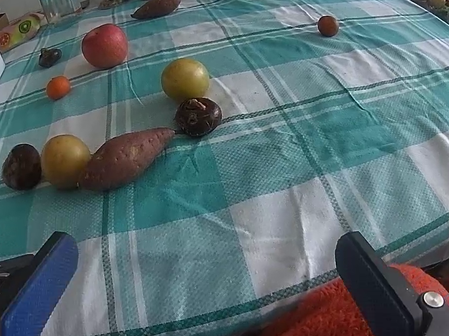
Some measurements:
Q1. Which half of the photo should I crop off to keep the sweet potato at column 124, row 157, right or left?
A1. right

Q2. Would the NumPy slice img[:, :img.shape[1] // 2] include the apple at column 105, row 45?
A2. yes

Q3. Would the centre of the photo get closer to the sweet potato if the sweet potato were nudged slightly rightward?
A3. yes

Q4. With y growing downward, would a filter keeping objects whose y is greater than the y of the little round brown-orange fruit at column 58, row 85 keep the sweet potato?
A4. yes

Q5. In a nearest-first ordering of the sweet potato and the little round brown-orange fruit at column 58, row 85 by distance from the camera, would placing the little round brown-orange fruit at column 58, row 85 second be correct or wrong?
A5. correct

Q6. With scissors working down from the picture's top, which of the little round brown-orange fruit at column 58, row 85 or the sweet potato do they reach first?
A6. the little round brown-orange fruit

